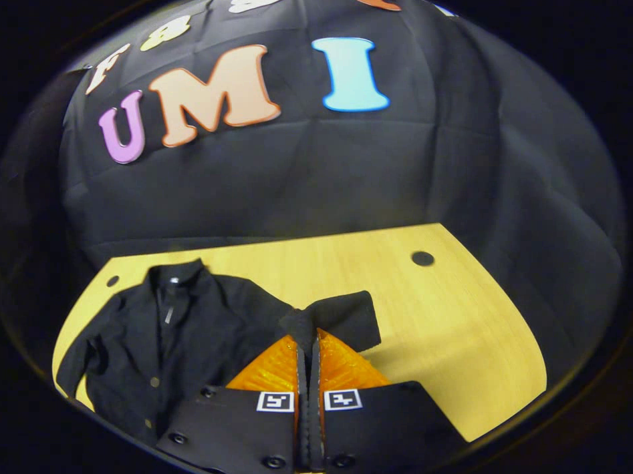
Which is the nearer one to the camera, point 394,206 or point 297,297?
point 297,297

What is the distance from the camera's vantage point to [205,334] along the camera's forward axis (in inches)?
10.09

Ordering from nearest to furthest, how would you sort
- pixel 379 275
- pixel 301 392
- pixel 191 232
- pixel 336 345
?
pixel 301 392, pixel 336 345, pixel 379 275, pixel 191 232

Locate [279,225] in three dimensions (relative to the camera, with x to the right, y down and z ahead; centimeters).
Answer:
(-10.2, -3.9, 61.5)

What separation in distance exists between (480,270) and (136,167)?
1010 mm

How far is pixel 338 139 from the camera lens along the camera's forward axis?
1.644 ft

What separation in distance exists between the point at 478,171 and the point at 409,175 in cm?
25.7

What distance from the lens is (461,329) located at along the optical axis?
26.6cm

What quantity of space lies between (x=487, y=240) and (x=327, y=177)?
2.064 ft

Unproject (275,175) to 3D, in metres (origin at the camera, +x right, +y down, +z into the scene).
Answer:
(-0.104, -0.185, 0.547)

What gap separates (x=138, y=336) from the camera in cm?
22.9

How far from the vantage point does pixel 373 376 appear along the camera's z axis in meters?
0.08

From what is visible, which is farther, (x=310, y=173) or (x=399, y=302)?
(x=310, y=173)

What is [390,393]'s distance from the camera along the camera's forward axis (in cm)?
5.8

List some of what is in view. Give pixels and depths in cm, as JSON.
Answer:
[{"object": "table", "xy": [467, 342], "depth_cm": 24.0}]

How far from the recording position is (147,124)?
432mm

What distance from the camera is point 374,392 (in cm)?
6.0

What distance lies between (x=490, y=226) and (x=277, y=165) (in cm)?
73.4
